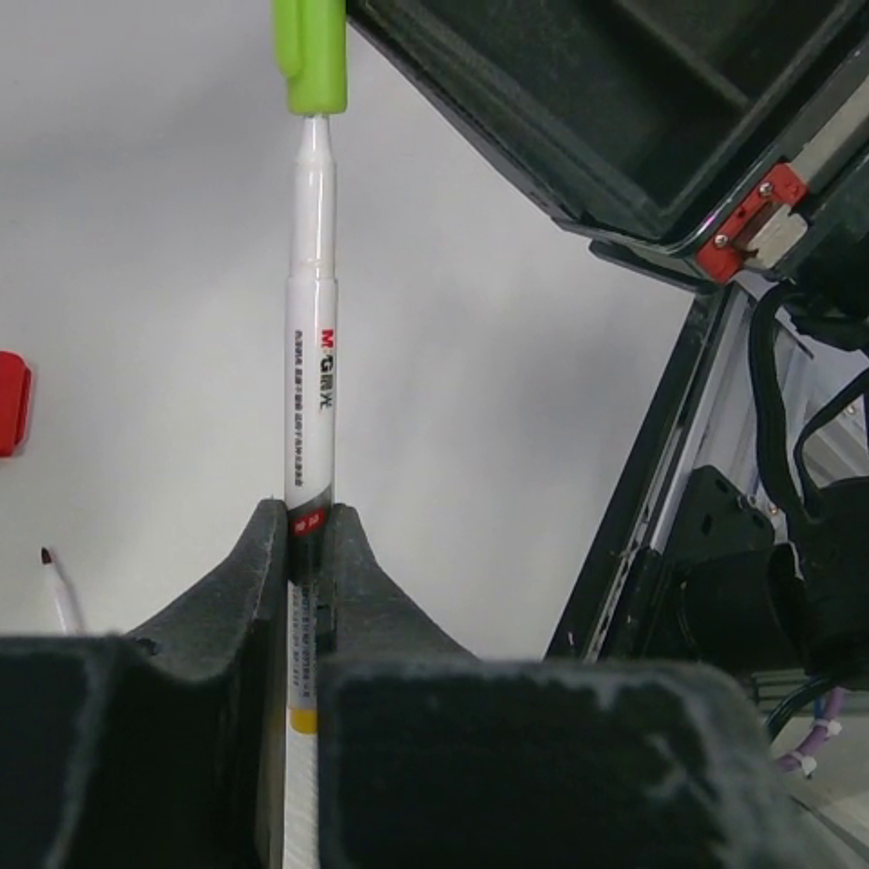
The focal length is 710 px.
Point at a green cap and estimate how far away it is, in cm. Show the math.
Position in the image: (306, 26)
Edge pixels: (278, 58), (345, 56)
Apparent size = √((345 − 278)² + (58 − 56)²) = 67 px
True size ≈ 1.1 cm
Distance = focal length × true size ÷ apparent size = 710 × 1.1 ÷ 67 = 11.7 cm
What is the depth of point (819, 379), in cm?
55.5
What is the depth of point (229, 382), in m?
0.33
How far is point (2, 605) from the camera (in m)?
0.26
